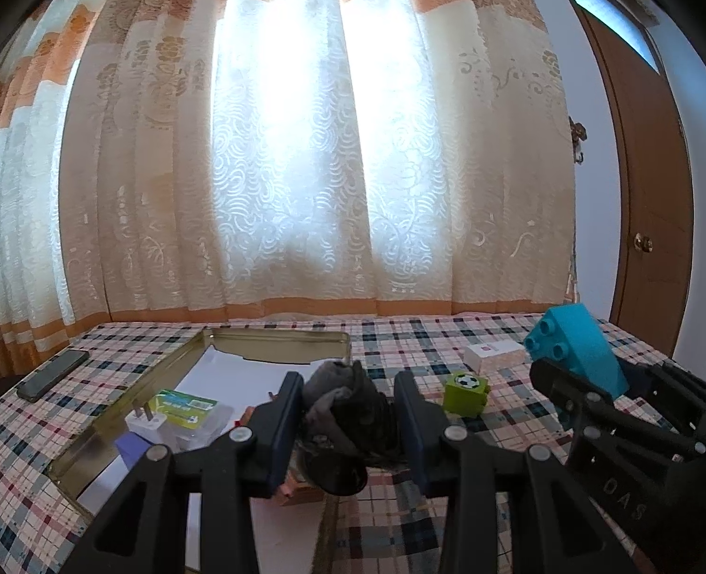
Let me check the distance from the surface at (401,209) to the surface at (510,408). Report lengths in centimetres. Reply in plain English.

Roughly 35.4 cm in a straight line.

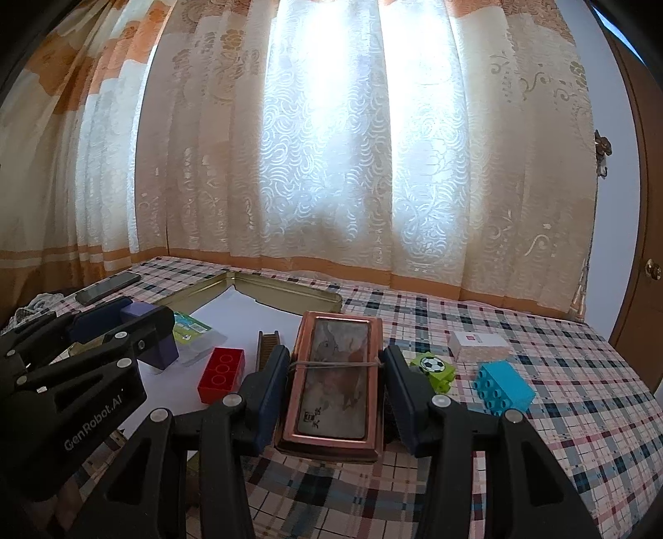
Let me check the distance from the surface at (307,299) to the surface at (483,298). Report lengths in centimetres. Reply in plain English.

Roughly 36.5 cm in a straight line.

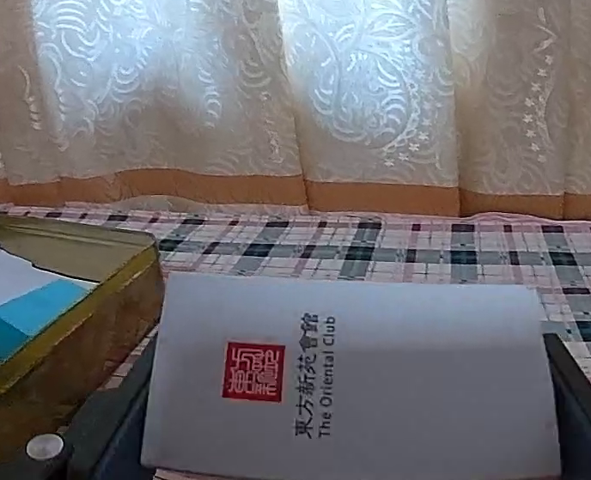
Let me check the distance from the surface at (228,324) to the surface at (447,110). Report lengths in centimetres. Reply in plain English.

Roughly 39.8 cm in a straight line.

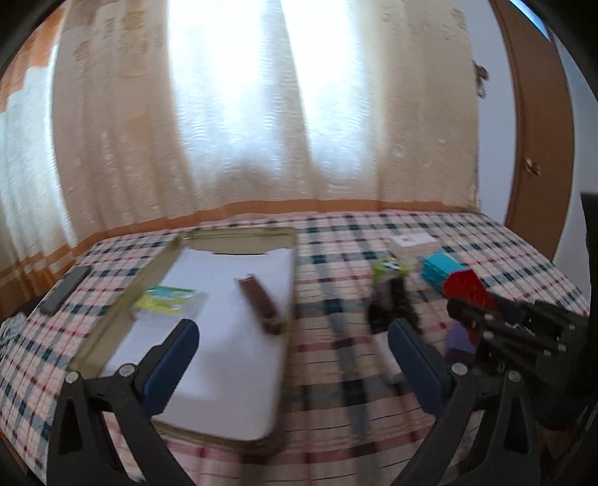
Let me check the distance from the surface at (456,147) to the surface at (314,401). Report lengths in centimetres. Reply in plain English.

Roughly 62.1 cm in a straight line.

